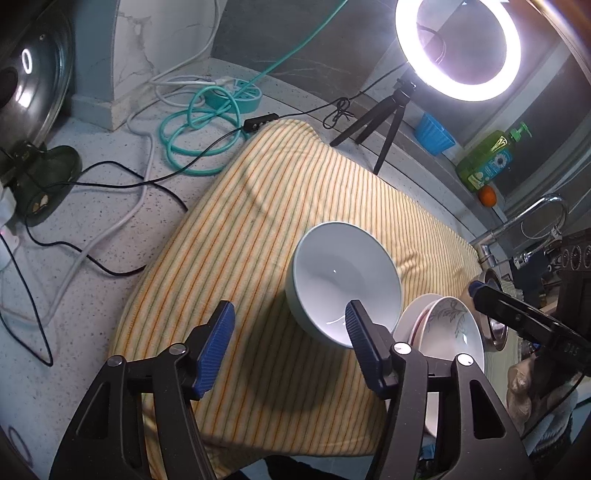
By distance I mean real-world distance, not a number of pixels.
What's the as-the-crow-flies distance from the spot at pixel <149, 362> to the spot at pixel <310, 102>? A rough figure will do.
0.53 m
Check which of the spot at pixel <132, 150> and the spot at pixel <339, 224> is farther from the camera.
the spot at pixel <132, 150>
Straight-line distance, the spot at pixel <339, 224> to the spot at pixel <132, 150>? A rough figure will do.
0.30 m
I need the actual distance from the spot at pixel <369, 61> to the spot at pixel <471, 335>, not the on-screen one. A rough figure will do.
0.53 m
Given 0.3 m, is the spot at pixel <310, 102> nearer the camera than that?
no
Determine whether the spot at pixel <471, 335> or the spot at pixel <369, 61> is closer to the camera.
the spot at pixel <471, 335>
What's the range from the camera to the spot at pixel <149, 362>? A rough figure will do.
0.07 m
